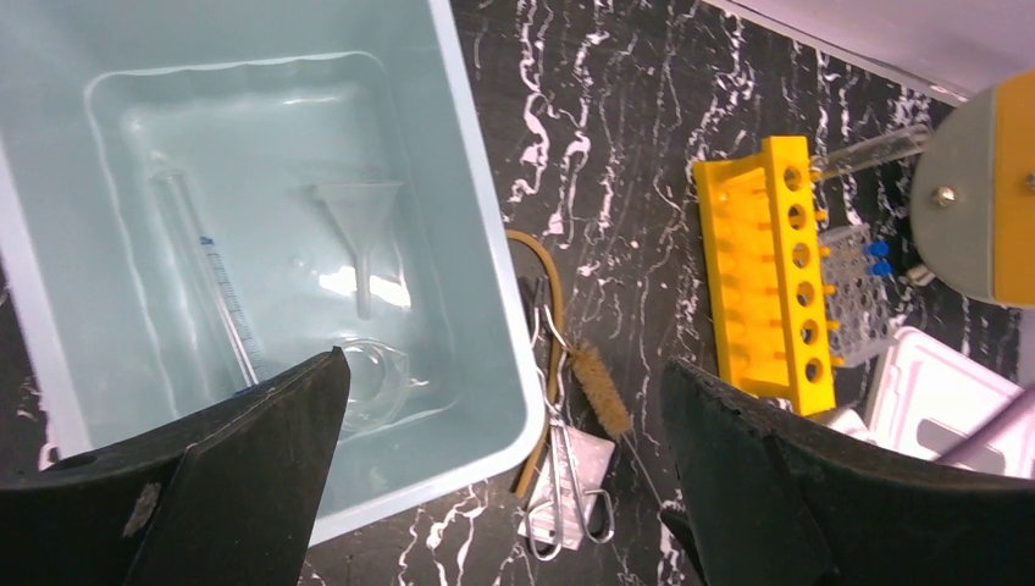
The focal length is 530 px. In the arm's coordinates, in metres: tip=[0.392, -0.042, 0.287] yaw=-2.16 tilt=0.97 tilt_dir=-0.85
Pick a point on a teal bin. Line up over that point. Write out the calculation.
Teal bin: pixel (249, 213)
Going straight down, the gripper lands at: (376, 337)
Gap right in the picture ≈ -0.088 m
Gap up in the picture ≈ 0.087 m
Picture right, in the arm's axes = (cos(yaw), sin(yaw)) = (cos(-2.16), sin(-2.16)) = (-0.556, -0.831)
Picture up, in the arm's axes = (-sin(yaw), cos(yaw)) = (0.831, -0.556)
Move = gap right · picture right + gap up · picture up = -0.088 · (-0.556, -0.831) + 0.087 · (0.831, -0.556) = (0.121, 0.025) m
Target = tip + move = (0.392, -0.042) + (0.121, 0.025) = (0.513, -0.017) m
Distance to move = √(0.121² + 0.025²) = 0.124 m
Already lined up (within 0.02 m)? 0.124 ≥ 0.02, so no
